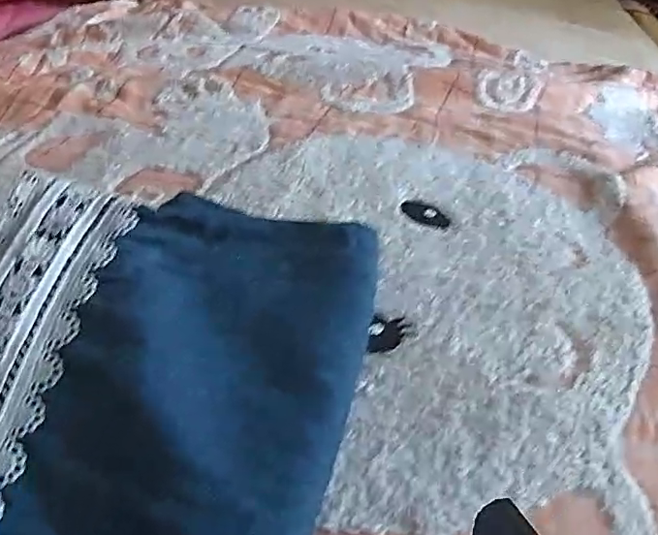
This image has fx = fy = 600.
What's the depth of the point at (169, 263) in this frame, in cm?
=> 24.5 cm
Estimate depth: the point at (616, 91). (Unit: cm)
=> 57.8 cm
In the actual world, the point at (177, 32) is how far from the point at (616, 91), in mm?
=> 471 mm
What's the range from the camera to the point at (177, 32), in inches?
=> 22.9 in
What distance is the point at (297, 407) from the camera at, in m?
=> 0.214 m
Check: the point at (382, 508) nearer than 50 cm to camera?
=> Yes
